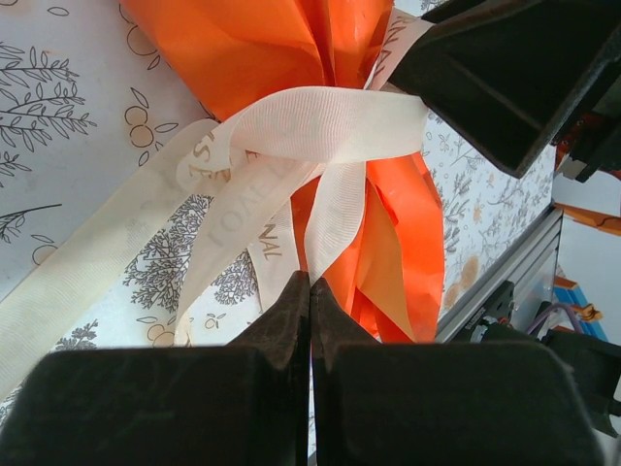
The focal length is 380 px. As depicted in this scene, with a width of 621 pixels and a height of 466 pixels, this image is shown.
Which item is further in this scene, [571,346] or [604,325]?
[604,325]

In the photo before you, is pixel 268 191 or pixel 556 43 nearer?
pixel 556 43

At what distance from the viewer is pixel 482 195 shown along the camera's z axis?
1.290ft

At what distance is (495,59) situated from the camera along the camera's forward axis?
0.434 feet

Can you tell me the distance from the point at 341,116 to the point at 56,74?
10.1 centimetres

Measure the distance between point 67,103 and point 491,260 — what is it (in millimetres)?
446

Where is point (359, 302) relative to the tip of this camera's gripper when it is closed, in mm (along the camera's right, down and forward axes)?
(26, 17, 47)

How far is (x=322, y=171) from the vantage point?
0.14 meters

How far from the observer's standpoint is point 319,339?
8.3 centimetres

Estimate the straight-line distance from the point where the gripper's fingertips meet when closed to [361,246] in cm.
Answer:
4.5

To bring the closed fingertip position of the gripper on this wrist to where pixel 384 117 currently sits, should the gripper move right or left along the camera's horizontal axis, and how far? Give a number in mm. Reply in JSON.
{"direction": "right", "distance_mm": 27}

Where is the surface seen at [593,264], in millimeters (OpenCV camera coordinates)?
(474, 51, 621)

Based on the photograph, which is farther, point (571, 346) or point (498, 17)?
point (571, 346)

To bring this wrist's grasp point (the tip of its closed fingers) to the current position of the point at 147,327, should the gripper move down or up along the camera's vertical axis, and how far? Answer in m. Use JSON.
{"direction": "down", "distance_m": 0.025}

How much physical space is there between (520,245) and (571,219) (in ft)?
0.61

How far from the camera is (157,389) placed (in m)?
0.03

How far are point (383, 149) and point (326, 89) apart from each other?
35 millimetres

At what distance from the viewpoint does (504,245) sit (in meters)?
0.47

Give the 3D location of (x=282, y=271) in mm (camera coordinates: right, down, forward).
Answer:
(-12, 19, 198)

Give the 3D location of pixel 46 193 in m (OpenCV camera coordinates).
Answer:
(-0.096, -0.015, 0.138)

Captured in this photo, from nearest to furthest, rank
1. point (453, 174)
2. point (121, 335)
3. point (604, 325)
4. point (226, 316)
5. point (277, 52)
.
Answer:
point (277, 52)
point (121, 335)
point (226, 316)
point (453, 174)
point (604, 325)

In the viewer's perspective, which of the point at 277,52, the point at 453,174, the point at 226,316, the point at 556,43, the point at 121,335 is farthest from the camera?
the point at 453,174

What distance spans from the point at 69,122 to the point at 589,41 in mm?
173

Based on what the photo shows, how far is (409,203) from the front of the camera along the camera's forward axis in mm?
199

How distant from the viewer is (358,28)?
14.2 centimetres

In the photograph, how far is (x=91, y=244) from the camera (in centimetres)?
15.2

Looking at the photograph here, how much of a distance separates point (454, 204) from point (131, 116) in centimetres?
29.2
